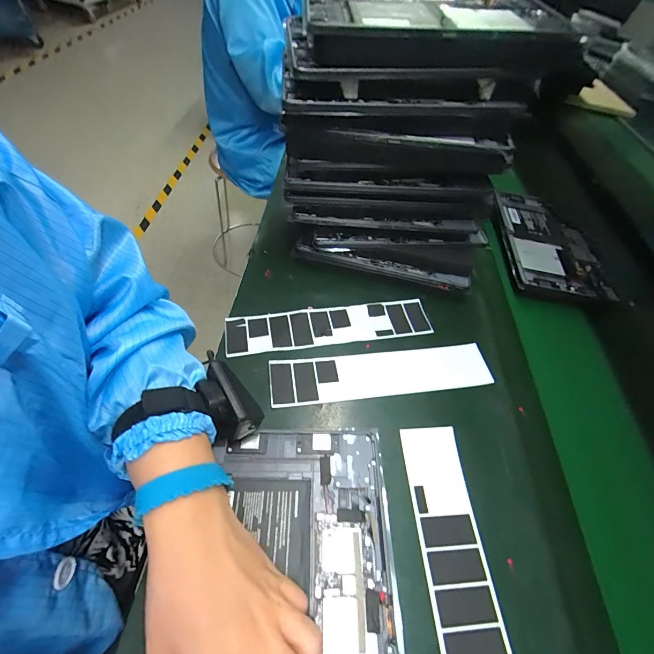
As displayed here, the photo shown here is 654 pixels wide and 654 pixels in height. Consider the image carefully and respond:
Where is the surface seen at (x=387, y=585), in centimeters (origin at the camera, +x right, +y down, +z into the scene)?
(4.7, 20.2, 25.7)

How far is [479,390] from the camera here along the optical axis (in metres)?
0.396

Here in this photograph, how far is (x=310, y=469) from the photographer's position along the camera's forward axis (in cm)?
30.3

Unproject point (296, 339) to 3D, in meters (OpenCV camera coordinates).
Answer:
(-0.038, 0.015, 0.413)

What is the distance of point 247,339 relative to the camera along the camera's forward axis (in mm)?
406

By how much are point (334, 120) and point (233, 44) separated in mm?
606

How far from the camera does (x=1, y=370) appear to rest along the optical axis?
0.191m

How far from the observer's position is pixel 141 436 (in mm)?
238

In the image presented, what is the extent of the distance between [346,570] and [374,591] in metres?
0.025

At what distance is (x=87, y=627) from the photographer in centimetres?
26.6

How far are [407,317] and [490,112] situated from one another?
0.806 ft

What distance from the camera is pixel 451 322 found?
0.450m

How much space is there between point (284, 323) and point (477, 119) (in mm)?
314

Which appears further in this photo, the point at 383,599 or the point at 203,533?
the point at 383,599

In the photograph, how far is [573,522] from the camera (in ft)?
1.071

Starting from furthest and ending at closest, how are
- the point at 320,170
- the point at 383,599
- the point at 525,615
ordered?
the point at 320,170 → the point at 525,615 → the point at 383,599

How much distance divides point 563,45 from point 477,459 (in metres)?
0.406

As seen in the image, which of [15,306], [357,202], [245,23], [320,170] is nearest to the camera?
[15,306]

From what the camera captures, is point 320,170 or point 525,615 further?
point 320,170

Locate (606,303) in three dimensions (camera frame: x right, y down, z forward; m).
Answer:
(0.409, -0.034, 0.483)

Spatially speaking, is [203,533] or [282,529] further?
[282,529]

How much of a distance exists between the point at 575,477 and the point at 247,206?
150.3 centimetres

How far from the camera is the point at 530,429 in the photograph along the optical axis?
0.375 meters
